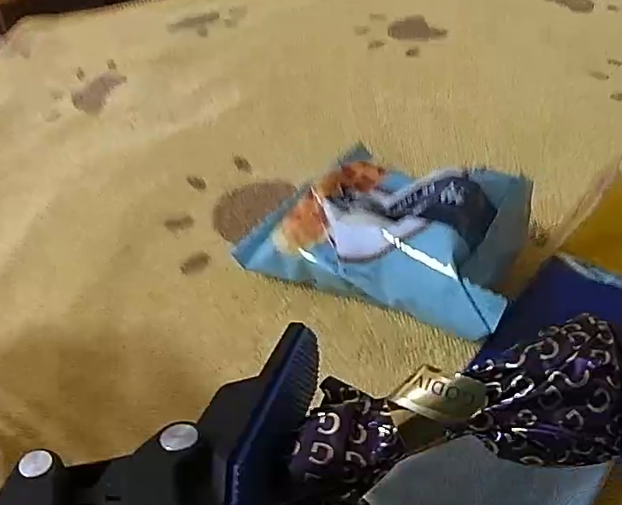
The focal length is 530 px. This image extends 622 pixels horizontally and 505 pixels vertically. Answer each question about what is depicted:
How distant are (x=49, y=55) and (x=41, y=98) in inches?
2.82

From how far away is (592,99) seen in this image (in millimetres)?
259

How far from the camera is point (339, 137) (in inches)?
10.30

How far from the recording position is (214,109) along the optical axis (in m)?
0.291

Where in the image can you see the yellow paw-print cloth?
(371, 85)

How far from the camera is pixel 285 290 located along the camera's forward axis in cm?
20.1

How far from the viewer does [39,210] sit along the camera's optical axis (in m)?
0.250

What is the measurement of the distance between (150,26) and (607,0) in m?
0.385

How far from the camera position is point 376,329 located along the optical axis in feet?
0.602

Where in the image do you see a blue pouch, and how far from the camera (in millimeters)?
[500, 504], 121 millimeters

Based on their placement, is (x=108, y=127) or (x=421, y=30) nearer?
(x=108, y=127)

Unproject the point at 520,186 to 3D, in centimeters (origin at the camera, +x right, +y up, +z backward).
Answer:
(7.4, 2.3, -17.5)

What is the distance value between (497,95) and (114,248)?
216 mm

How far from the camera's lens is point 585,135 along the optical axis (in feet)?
0.781

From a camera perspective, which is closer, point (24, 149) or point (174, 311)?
point (174, 311)

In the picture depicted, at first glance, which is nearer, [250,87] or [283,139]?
[283,139]

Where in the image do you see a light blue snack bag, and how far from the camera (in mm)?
(388, 247), 156 mm

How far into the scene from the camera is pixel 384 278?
161mm

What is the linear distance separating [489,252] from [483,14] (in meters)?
0.272

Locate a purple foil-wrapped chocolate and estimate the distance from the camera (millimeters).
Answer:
(542, 401), 85 millimeters

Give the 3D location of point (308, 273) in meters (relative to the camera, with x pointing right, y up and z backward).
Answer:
(-0.001, -0.007, -0.189)
